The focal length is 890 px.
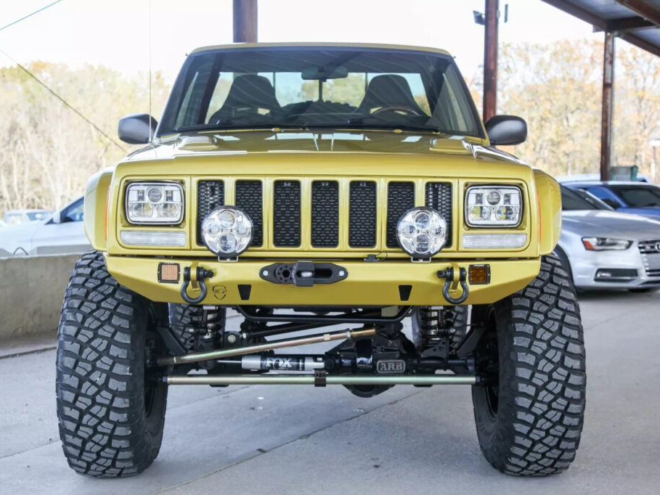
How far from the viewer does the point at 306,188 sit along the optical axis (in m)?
3.43

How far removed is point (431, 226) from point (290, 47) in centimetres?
194

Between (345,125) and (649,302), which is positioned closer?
(345,125)

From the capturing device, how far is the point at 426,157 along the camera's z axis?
3508 mm

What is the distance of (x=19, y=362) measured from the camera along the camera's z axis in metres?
6.55

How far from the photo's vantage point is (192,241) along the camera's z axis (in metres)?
3.41

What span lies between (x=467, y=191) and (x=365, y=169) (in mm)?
405

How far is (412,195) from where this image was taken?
3.46 m

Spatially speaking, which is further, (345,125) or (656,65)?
(656,65)

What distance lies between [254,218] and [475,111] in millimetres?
1892

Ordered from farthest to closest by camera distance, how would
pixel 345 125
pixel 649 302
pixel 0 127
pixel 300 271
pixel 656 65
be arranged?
pixel 656 65 > pixel 0 127 > pixel 649 302 > pixel 345 125 > pixel 300 271

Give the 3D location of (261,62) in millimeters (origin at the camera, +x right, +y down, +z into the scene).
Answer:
(-375, -1015, 4904)

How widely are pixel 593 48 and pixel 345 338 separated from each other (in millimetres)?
59401

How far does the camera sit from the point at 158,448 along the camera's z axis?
4067 millimetres

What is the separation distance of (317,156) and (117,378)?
1.22 metres

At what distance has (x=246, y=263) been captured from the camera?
3.39 metres

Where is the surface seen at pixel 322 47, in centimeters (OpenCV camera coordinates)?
(-4, -112, 498)

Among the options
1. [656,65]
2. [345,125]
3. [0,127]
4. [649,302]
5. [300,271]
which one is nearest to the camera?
[300,271]

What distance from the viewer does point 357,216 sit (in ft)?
11.3

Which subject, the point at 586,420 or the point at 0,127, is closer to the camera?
the point at 586,420

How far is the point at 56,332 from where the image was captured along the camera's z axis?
7.69 metres

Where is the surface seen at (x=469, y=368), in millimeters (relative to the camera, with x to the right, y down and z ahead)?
(622, 540, 3979)

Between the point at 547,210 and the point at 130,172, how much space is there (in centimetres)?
166
